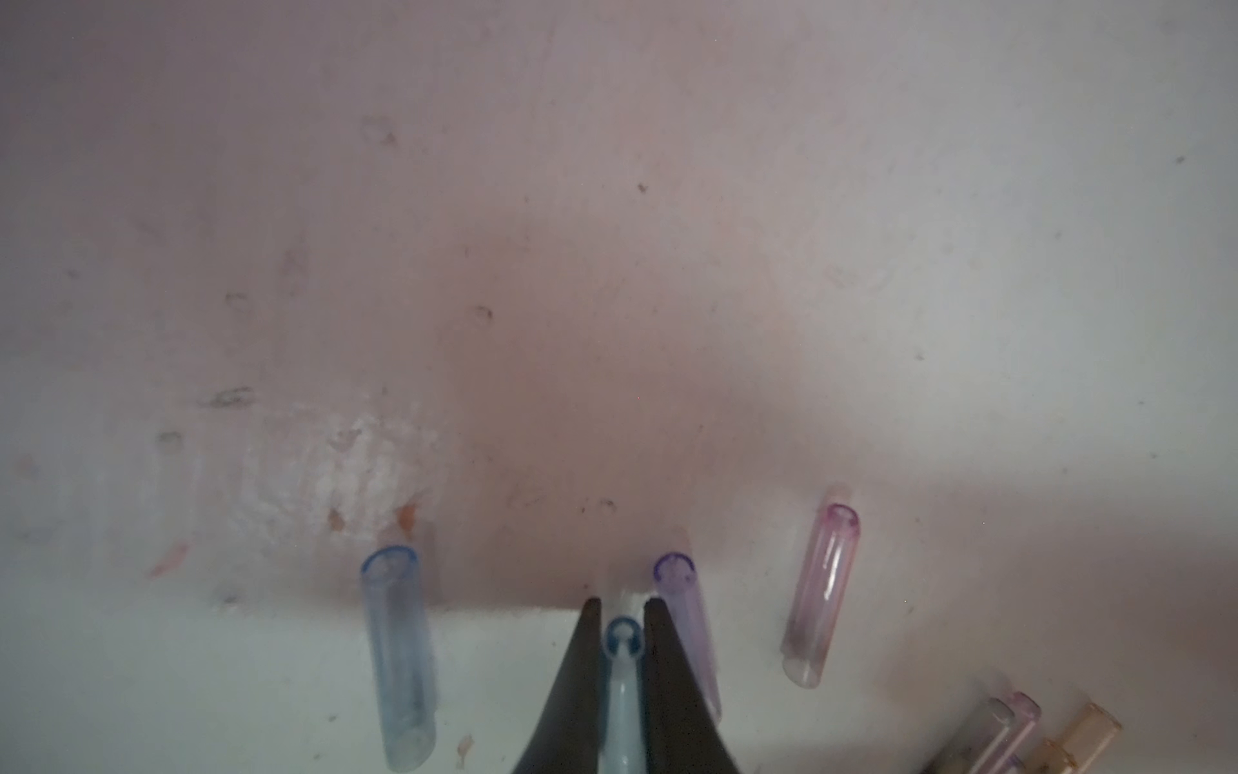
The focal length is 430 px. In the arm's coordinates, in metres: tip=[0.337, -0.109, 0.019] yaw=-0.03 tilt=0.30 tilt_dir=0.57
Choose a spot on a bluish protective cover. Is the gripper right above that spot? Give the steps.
Bluish protective cover: at (624, 646)
Where the gripper would land: (622, 625)
Gap right in the image ~ 0.000 m
Gap up in the image ~ -0.004 m
Image right, in the arm's axes = (cos(yaw), sin(yaw)) = (cos(-0.03), sin(-0.03)) = (1.000, -0.030)
Image up, in the arm's axes = (-sin(yaw), cos(yaw)) = (0.030, 1.000)
Move = gap right * image right + gap up * image up = 0.000 * (1.000, -0.030) + (-0.004) * (0.030, 1.000) = (0.000, -0.004) m
Goal = tip + move = (0.337, -0.109) + (0.000, -0.004) = (0.337, -0.113) m
Distance to move = sqrt(0.000**2 + (-0.004)**2) = 0.004 m
Lined up (within 0.02 m)? 0.004 < 0.02, so yes
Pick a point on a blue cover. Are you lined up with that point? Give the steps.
Blue cover: at (397, 657)
Where the gripper would land: (622, 625)
Gap right in the image ~ -0.048 m
Gap up in the image ~ -0.005 m
Image right, in the arm's axes = (cos(yaw), sin(yaw)) = (cos(-0.03), sin(-0.03)) = (1.000, -0.030)
Image up, in the arm's axes = (-sin(yaw), cos(yaw)) = (0.030, 1.000)
Move = gap right * image right + gap up * image up = -0.048 * (1.000, -0.030) + (-0.005) * (0.030, 1.000) = (-0.048, -0.004) m
Goal = tip + move = (0.337, -0.109) + (-0.048, -0.004) = (0.289, -0.113) m
Distance to move = sqrt((-0.048)**2 + (-0.004)**2) = 0.048 m
Lined up (within 0.02 m)? 0.048 >= 0.02, so no
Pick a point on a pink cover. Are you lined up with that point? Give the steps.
Pink cover: at (823, 593)
Where the gripper would land: (622, 625)
Gap right in the image ~ 0.057 m
Gap up in the image ~ -0.010 m (as if seen from straight overhead; perspective puts the point's pixel above the landing spot)
Image right, in the arm's axes = (cos(yaw), sin(yaw)) = (cos(-0.03), sin(-0.03)) = (1.000, -0.030)
Image up, in the arm's axes = (-sin(yaw), cos(yaw)) = (0.030, 1.000)
Move = gap right * image right + gap up * image up = 0.057 * (1.000, -0.030) + (-0.010) * (0.030, 1.000) = (0.057, -0.012) m
Goal = tip + move = (0.337, -0.109) + (0.057, -0.012) = (0.394, -0.121) m
Distance to move = sqrt(0.057**2 + (-0.012)**2) = 0.058 m
Lined up (within 0.02 m)? 0.058 >= 0.02, so no
